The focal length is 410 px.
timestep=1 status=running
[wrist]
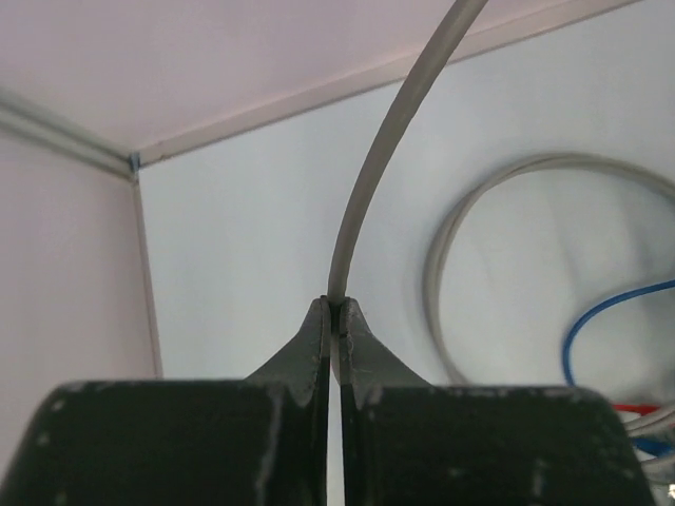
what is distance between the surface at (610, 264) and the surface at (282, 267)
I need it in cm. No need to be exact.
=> Looks like 33 cm.
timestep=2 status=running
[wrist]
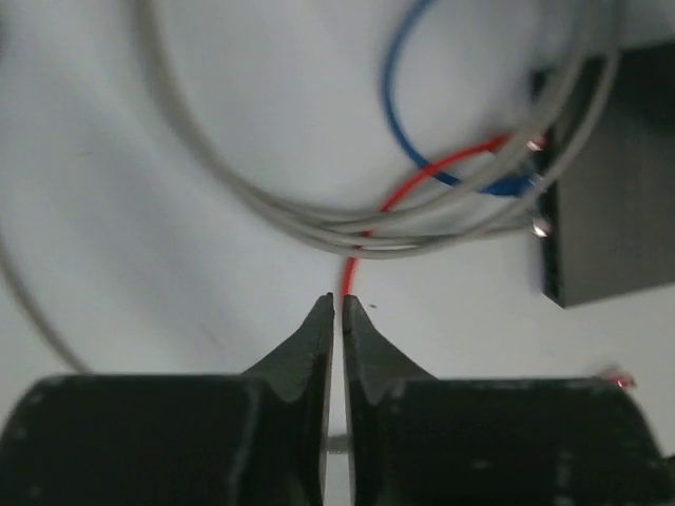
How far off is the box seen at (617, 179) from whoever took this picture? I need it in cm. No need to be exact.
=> It's 26 cm away.
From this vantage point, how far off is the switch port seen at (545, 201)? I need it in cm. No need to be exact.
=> Maybe 27 cm.
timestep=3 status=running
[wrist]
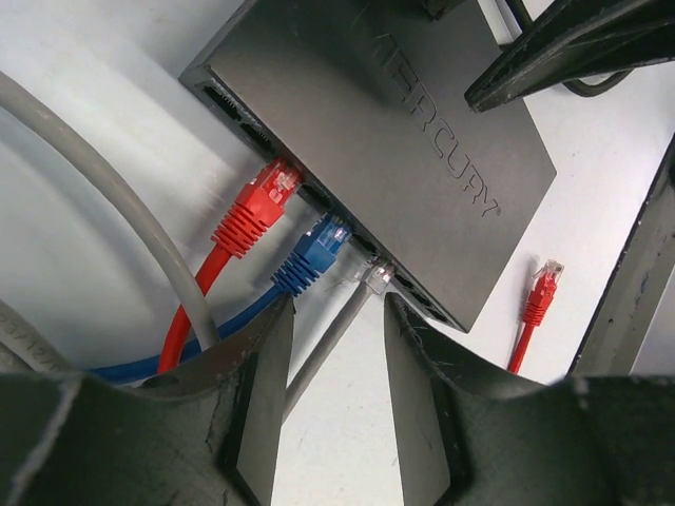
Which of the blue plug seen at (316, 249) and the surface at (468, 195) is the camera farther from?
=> Looks like the surface at (468, 195).
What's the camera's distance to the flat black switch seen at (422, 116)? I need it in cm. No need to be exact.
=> The camera is 15 cm from the flat black switch seen at (422, 116).
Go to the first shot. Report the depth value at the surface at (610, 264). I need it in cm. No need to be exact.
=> Close to 38 cm.
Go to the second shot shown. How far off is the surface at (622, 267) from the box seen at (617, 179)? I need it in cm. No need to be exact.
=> 6 cm or so.
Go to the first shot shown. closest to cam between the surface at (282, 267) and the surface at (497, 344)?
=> Going with the surface at (497, 344).
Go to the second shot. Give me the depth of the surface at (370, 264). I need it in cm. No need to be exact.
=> Approximately 29 cm.
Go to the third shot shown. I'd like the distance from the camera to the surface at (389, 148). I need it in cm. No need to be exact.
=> Estimated at 15 cm.
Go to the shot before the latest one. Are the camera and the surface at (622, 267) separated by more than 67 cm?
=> No.
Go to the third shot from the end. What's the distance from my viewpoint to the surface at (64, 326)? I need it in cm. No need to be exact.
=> Approximately 43 cm.
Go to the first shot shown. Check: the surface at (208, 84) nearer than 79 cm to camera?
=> Yes.
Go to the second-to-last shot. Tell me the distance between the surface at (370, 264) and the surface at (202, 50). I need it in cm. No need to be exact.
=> About 17 cm, straight-line.
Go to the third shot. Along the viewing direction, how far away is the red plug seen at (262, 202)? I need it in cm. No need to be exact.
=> Around 13 cm.
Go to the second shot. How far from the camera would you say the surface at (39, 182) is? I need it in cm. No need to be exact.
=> Looks like 25 cm.
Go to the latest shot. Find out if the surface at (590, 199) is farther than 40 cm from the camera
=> No.
